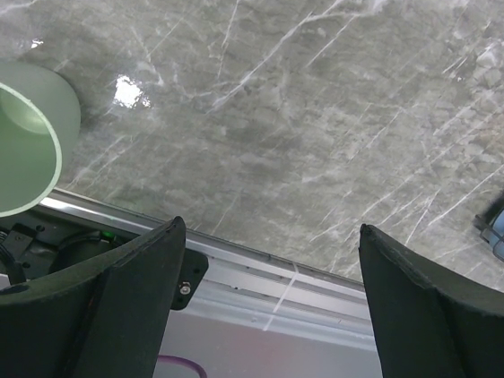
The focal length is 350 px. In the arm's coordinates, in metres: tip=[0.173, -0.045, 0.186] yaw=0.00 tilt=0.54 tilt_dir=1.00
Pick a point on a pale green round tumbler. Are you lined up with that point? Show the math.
Pale green round tumbler: at (39, 102)
Going straight down, the gripper lands at: (216, 124)
Offset right in the picture ≈ -0.100 m
Offset up in the picture ≈ 0.043 m
Picture right, in the arm's axes = (cos(yaw), sin(yaw)) = (cos(0.00), sin(0.00)) = (1.000, 0.000)
Picture up, in the arm's axes = (-sin(yaw), cos(yaw)) = (0.000, 1.000)
Move = offset right · picture right + offset up · picture up = -0.100 · (1.000, 0.000) + 0.043 · (0.000, 1.000) = (-0.100, 0.043) m
New position = tip + move = (0.173, -0.045) + (-0.100, 0.043) = (0.073, -0.002) m
Length of the move = √((-0.100)² + 0.043²) = 0.109 m
Lined up (within 0.02 m)? 0.109 ≥ 0.02, so no
